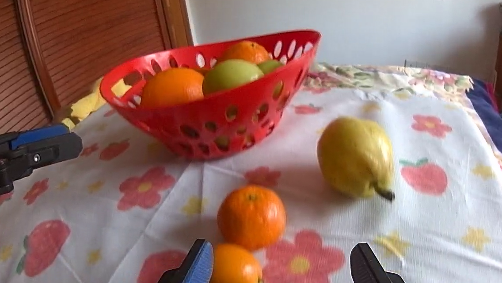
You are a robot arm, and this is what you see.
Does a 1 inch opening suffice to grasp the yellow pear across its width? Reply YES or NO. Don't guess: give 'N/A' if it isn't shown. NO.
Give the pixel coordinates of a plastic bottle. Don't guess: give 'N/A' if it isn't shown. N/A
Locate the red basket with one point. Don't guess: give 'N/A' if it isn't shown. x=218, y=106
